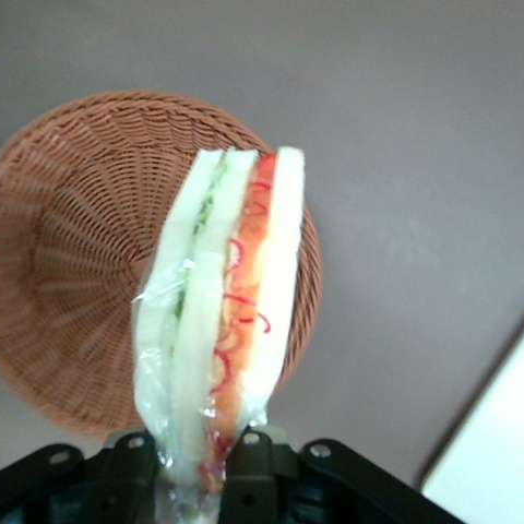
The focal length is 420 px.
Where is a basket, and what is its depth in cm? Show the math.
Location: (70, 204)
Opposite edges: (17, 392), (157, 91)
Span in pixels = sqrt((157 - 17)**2 + (392 - 91)**2) = 332 px
Physical span ~ 27.6 cm
Depth = focal length * physical span / span in pixels = 420 * 27.6 / 332 = 34.9 cm
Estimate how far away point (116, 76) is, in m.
0.376
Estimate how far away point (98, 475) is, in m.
0.105
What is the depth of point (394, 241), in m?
0.392
